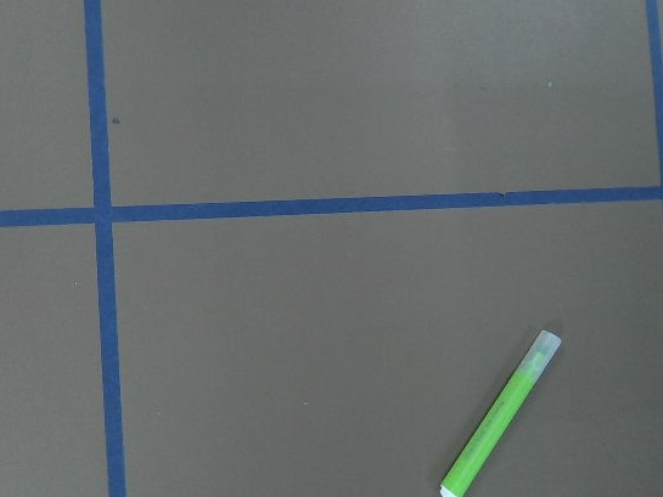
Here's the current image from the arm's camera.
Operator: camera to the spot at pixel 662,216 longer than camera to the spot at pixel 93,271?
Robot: yes
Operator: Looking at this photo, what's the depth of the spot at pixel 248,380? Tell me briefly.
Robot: Close to 0.365 metres.
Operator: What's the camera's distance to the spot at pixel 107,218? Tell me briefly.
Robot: Estimated at 0.358 metres.
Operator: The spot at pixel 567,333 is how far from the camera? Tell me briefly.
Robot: Roughly 0.402 metres from the viewpoint.
